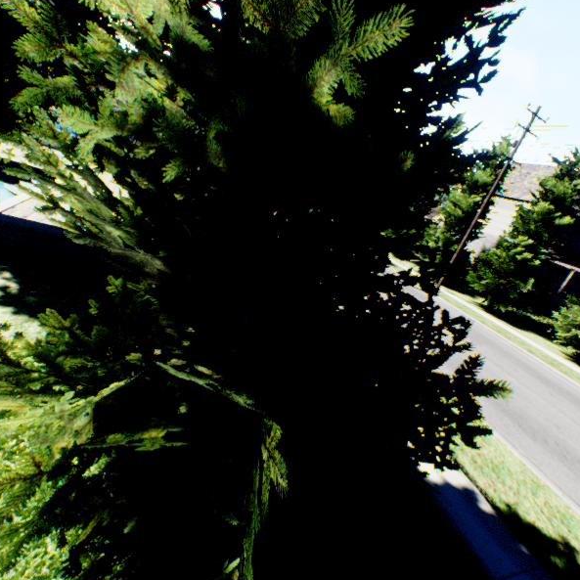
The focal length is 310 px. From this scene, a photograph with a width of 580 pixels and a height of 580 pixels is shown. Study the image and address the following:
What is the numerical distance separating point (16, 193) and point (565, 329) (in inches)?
1065

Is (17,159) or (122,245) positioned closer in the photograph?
(122,245)

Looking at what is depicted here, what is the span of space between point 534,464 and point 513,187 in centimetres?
3062

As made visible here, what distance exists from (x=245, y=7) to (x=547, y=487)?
8.27 meters

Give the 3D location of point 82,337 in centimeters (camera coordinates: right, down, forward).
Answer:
(-169, 39, 250)

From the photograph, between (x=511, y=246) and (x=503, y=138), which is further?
(x=503, y=138)

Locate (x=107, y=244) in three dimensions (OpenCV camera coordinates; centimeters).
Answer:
(-128, -32, 217)

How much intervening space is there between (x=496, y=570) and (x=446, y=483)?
1.16 metres

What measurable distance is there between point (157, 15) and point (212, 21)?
1.15 m

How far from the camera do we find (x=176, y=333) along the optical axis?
3.28m

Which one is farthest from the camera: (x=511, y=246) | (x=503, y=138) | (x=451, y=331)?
(x=503, y=138)

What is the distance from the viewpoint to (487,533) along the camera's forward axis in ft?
14.5

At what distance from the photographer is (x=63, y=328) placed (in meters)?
2.44

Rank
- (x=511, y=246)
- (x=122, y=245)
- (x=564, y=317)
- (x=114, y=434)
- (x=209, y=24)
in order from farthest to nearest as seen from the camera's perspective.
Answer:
1. (x=511, y=246)
2. (x=564, y=317)
3. (x=209, y=24)
4. (x=122, y=245)
5. (x=114, y=434)

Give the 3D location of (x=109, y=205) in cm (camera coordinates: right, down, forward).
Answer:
(-158, -73, 271)

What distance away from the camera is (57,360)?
7.90 feet

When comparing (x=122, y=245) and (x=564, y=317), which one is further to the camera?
(x=564, y=317)

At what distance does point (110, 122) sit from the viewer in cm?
177

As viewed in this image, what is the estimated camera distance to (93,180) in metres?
2.76

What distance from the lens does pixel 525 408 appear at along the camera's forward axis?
9.03m

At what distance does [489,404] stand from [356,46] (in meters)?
9.77

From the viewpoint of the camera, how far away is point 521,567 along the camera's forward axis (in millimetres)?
4107

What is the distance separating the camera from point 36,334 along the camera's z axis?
492 centimetres
